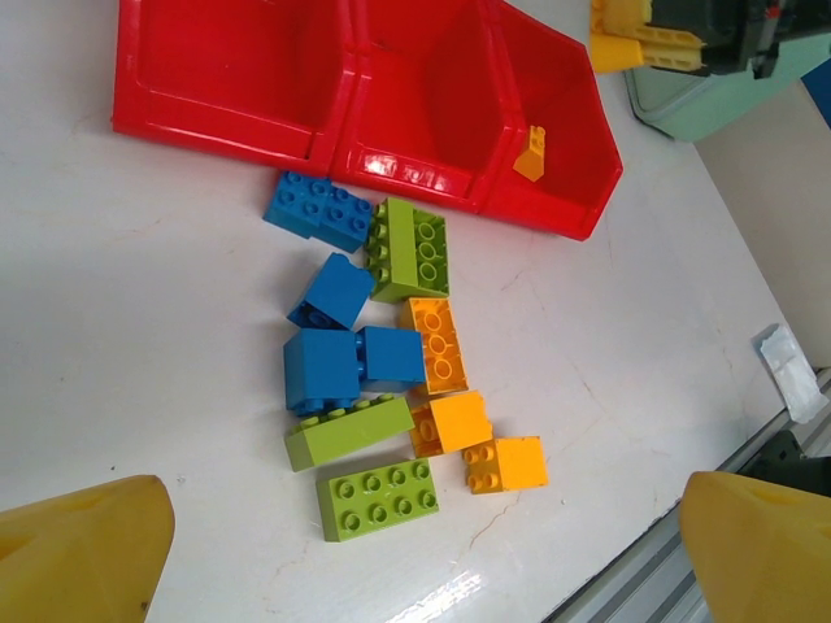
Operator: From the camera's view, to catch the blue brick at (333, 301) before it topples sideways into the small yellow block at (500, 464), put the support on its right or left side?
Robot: right
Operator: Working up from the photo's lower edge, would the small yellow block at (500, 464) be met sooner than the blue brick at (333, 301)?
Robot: yes
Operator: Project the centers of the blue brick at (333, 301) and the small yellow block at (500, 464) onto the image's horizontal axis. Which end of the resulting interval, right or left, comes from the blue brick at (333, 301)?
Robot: left
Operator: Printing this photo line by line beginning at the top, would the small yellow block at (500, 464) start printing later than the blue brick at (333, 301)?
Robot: yes
